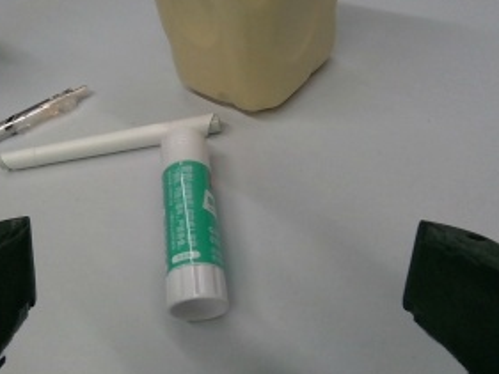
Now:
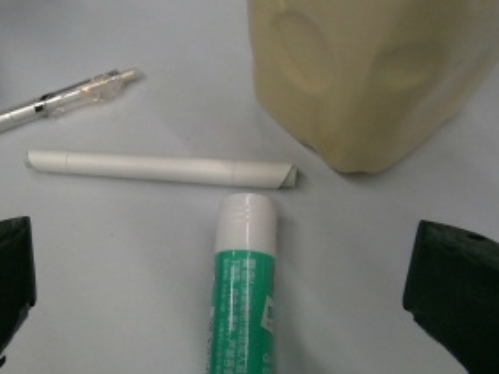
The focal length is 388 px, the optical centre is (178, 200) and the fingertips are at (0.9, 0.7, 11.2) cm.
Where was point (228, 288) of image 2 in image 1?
[173, 188]
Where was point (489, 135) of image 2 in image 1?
[357, 72]
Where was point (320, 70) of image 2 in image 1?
[209, 18]
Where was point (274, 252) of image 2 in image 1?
[208, 166]
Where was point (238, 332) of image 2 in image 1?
[185, 214]
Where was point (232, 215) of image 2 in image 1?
[171, 142]
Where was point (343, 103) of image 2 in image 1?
[230, 37]
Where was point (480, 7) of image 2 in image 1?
out of view
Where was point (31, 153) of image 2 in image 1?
[2, 154]
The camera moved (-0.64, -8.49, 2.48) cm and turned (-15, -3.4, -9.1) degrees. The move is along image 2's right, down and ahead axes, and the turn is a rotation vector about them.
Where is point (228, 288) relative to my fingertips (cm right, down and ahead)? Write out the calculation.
Match in image 1: (173, 188)
Lens distortion: small
Without the rotation = (173, 188) rotated by (15, 3.4, 9.1) degrees = (207, 85)
Parallax in y = 85 − 288 = -203 px
Pixels from centre = 85 − 200 = -115 px
Depth = (focal length × move down − pixels from centre × move ahead) ÷ parallax = (388 × (-8.49) − (-115) × 2.48) ÷ (-203) = (-3294.12 − (-285.2)) ÷ (-203) = -3008.92 ÷ (-203) = 14.8 cm
Right of the camera = (x − centre x) × depth ÷ focal length = (228 − 178) × 14.8 ÷ 388 = 1.9 cm
Down from the camera = (y − centre y) × depth ÷ focal length = (288 − 200) × 14.8 ÷ 388 = 3.4 cm
Offset = (right, down, depth) − fingertips = (1.9, 3.4, 14.8) − (0.9, 0.7, 11.2) = (1.0, 2.7, 3.6) cm
Between the fingers? no
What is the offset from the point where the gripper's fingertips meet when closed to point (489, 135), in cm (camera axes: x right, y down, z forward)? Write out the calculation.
Match in image 1: (357, 72)
Lens distortion: small
Without the rotation = (357, 72) rotated by (15, 3.4, 9.1) degrees = (441, -22)
Parallax in y = -22 − 135 = -157 px
Pixels from centre = -22 − 200 = -222 px
Depth = (focal length × move down − pixels from centre × move ahead) ÷ parallax = (388 × (-8.49) − (-222) × 2.48) ÷ (-157) = (-3294.12 − (-550.56)) ÷ (-157) = -2743.56 ÷ (-157) = 17.5 cm
Right of the camera ≈ 14.2 cm
Down from the camera ≈ -3.0 cm
Offset = (right, down, depth) − fingertips = (14.2, -3.0, 17.5) − (0.9, 0.7, 11.2) = (13.3, -3.7, 6.3) cm
Between the fingers? no
